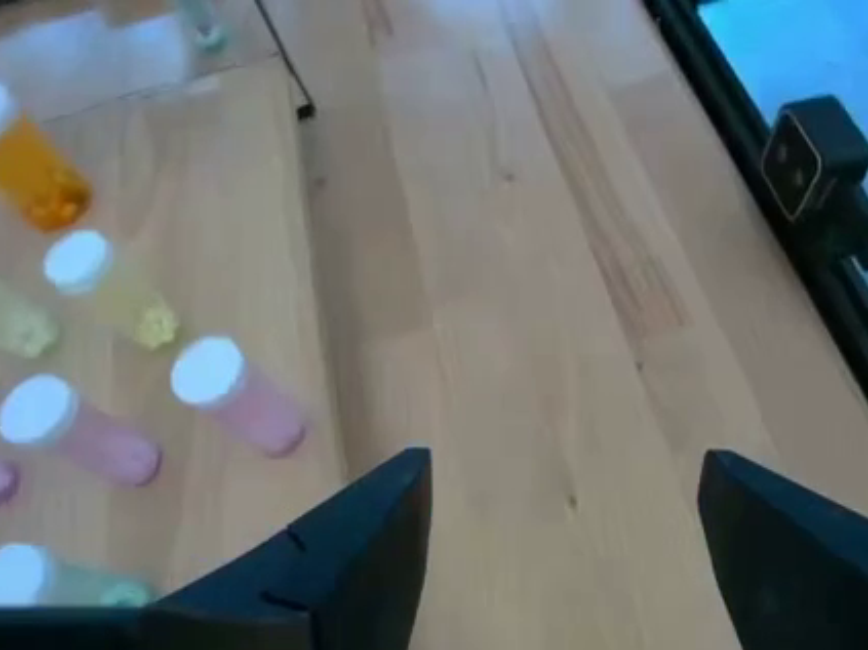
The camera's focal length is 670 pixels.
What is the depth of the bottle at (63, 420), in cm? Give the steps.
Physical size ~ 6.4 cm
Edges: (4, 398), (159, 457)
Size in the image = sqrt((159 - 4)**2 + (457 - 398)**2) = 166 px
Depth = focal length * physical size / size in the image = 670 * 6.4 / 166 = 25.8 cm
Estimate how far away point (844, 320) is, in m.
0.33
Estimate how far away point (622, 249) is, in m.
0.36
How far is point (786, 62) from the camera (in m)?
1.53
